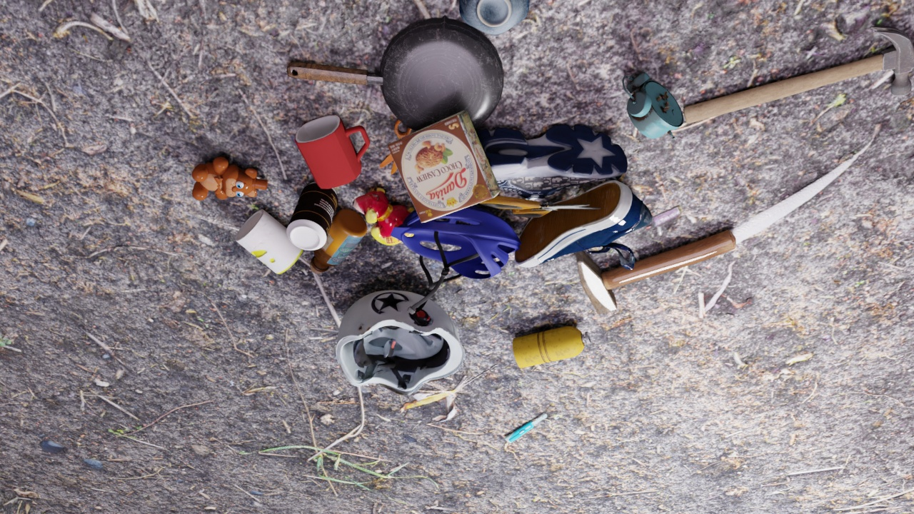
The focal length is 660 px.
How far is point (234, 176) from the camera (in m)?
1.171
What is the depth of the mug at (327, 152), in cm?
112.9
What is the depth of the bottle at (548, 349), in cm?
144.4
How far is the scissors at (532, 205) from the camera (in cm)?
112.5
